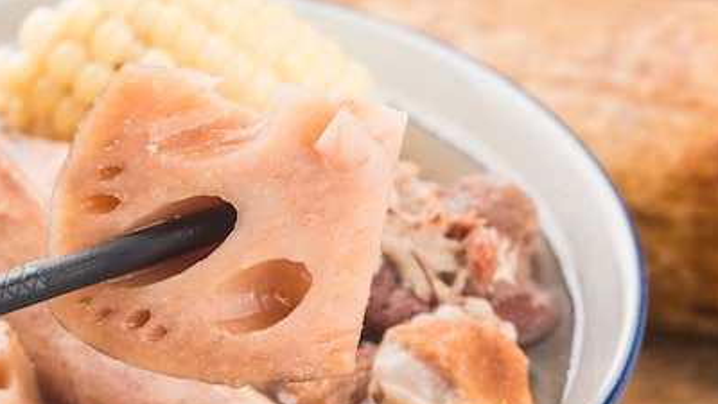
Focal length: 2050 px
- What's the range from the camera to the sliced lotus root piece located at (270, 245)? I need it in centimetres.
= 27.7
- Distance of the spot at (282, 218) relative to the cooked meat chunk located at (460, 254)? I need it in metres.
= 0.088
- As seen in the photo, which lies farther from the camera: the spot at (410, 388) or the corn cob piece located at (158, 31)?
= corn cob piece located at (158, 31)
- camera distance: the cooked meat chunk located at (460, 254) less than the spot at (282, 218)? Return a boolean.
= False
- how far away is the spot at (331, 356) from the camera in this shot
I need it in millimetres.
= 279
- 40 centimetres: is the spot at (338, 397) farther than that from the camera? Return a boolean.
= False
